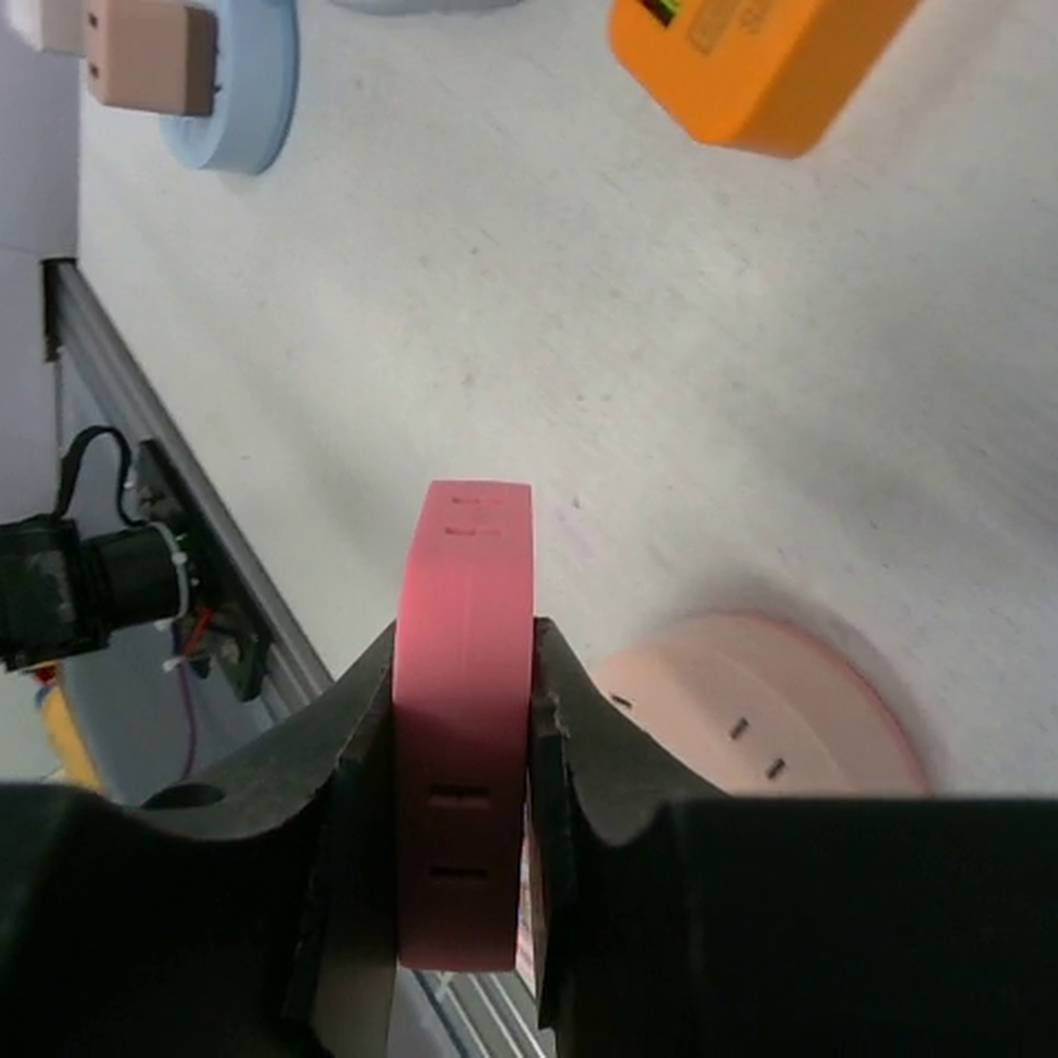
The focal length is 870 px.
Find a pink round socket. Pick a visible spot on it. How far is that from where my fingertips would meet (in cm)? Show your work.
Where the fingertips would meet: at (475, 638), depth ≈ 14.9 cm
Pink round socket: at (470, 574), depth ≈ 11.0 cm
Forward = object depth - fingertip depth = 11.0 - 14.9 = -3.9 cm
Right of the fingertips ≈ 0.1 cm
Down from the fingertips ≈ -1.2 cm
Distance = √(forward² + right² + down²) = √((-3.9)² + 0.1² + (-1.2)²) = 4.1 cm
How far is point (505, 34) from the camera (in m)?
0.27
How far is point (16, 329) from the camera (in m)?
0.73
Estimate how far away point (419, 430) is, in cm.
34.8
